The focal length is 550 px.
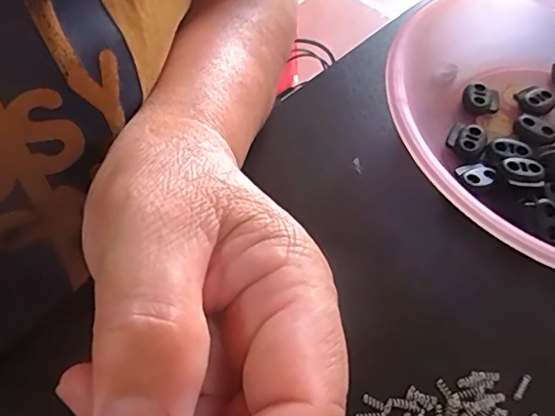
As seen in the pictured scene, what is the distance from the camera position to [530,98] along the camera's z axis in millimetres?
301

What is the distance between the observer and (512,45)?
0.329 meters

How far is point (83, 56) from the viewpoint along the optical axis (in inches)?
6.91

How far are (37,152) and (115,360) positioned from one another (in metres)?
0.095

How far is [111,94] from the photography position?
187 mm

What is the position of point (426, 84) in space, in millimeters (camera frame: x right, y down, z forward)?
(81, -68, 300)

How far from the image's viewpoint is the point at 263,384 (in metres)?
0.114

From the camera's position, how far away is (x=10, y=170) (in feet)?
0.569

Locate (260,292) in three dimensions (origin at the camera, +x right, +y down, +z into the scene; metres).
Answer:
(-0.004, 0.020, 0.126)

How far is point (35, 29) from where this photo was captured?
0.162 m

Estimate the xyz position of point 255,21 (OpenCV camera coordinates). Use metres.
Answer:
(-0.011, -0.092, 0.269)

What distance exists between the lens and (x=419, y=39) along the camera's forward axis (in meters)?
0.299

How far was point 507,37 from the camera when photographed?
330mm
